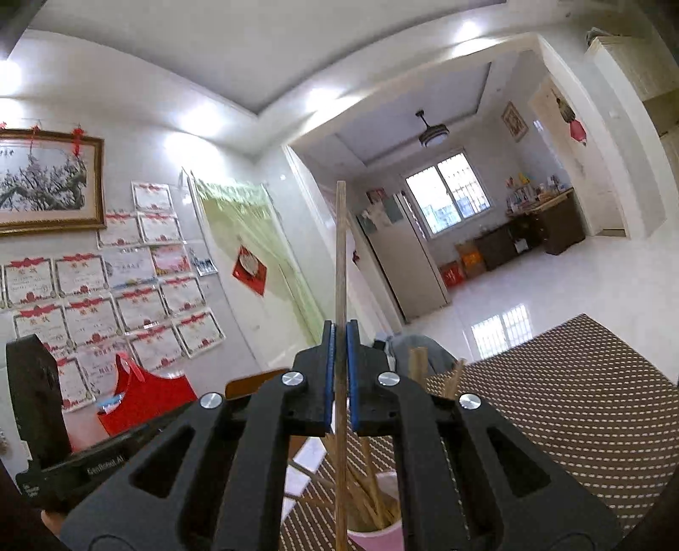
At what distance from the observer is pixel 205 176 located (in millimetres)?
1669

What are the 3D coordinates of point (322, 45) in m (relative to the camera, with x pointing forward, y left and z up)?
(1.461, 0.124, 1.620)

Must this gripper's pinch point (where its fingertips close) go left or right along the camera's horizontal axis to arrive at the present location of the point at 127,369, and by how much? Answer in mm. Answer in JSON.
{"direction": "left", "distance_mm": 729}

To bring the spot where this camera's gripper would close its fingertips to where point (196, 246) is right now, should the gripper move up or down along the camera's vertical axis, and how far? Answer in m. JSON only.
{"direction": "up", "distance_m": 0.127}

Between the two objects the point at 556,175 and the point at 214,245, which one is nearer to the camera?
the point at 214,245

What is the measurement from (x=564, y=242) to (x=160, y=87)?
4.308 m

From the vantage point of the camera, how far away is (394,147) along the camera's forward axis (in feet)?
13.010

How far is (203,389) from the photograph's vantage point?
1013 millimetres

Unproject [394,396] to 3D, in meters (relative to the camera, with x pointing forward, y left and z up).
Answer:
(0.070, -0.016, -0.040)

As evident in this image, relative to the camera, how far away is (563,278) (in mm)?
1919

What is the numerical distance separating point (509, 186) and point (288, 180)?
3737 mm

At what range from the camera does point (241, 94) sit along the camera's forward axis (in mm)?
1663

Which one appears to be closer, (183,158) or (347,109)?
(183,158)

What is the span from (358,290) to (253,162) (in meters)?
1.624

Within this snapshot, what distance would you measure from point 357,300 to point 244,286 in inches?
37.75

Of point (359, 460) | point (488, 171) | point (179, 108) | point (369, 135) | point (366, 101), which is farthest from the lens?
point (488, 171)

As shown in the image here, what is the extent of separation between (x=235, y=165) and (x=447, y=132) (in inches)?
103.93

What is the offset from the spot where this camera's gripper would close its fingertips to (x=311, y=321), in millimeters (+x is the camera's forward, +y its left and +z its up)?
(2114, 241, -477)

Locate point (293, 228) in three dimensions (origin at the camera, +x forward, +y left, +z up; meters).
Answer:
(2.359, 0.413, 0.311)

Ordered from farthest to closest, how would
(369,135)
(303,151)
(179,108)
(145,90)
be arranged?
(369,135)
(303,151)
(179,108)
(145,90)

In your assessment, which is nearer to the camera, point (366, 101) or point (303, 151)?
point (366, 101)

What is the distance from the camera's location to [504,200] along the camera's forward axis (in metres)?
3.826

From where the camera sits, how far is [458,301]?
320.1 cm

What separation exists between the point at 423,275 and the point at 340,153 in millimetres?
2012

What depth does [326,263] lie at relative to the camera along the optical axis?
2.291 meters

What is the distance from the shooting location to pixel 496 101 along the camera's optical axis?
3027 mm

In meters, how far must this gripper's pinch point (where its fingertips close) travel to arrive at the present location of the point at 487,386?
0.408
